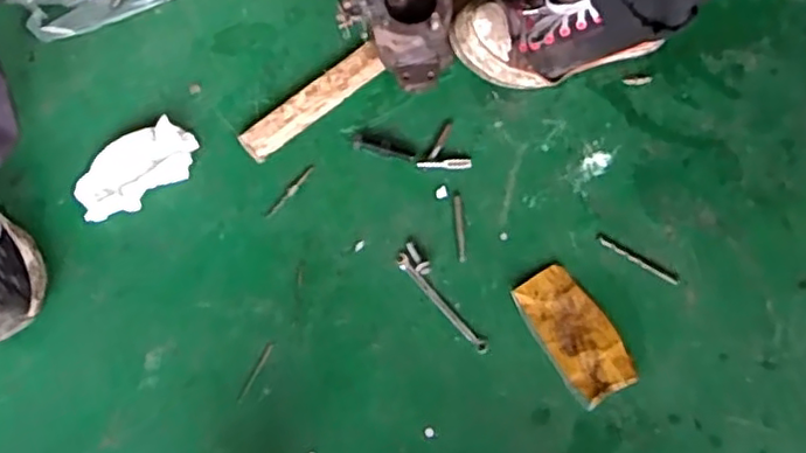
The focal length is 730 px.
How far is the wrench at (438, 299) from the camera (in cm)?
74.5
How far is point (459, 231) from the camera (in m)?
0.750
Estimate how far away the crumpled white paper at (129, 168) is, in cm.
78.2
